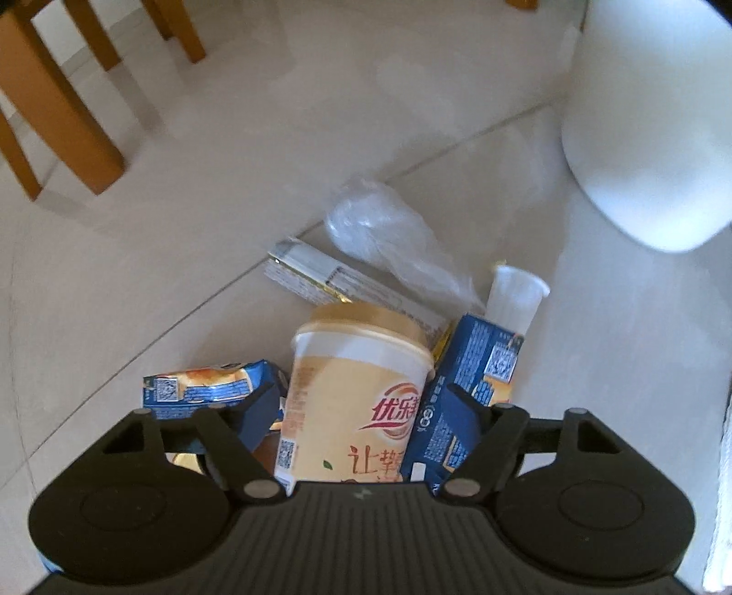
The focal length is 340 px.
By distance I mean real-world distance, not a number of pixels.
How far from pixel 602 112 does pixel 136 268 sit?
1.514 feet

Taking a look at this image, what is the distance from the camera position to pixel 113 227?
1.065 feet

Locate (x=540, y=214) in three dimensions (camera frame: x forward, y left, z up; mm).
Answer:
(272, -165, 80)

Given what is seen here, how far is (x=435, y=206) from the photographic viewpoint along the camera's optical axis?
0.284 metres

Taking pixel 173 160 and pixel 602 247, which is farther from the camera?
pixel 173 160

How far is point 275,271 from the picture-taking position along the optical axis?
0.876 feet

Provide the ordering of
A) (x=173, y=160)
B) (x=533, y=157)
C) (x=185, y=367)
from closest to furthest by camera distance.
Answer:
(x=185, y=367) → (x=533, y=157) → (x=173, y=160)

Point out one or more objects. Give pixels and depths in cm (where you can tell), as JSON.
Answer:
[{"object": "clear plastic bag", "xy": [384, 234]}, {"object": "white bin", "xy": [650, 137]}, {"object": "cream milk-tea cup", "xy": [352, 394]}, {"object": "blue carton", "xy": [476, 362], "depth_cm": 18.6}, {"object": "small white plastic cup", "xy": [515, 298], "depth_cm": 21.3}, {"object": "white-gold box", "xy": [320, 275], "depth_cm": 25.6}]

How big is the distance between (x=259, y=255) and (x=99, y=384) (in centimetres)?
21.5

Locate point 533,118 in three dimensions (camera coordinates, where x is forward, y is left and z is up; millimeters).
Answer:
(321, -204, 218)

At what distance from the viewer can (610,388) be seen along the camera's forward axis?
0.693 ft

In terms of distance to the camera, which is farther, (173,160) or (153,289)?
(173,160)

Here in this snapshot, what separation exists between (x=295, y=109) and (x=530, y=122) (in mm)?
280

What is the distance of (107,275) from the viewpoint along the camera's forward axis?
30.0 cm

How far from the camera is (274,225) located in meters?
0.293

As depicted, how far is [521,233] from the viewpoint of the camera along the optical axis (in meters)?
0.267

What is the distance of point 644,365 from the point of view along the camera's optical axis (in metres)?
0.213

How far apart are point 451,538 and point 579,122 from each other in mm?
334
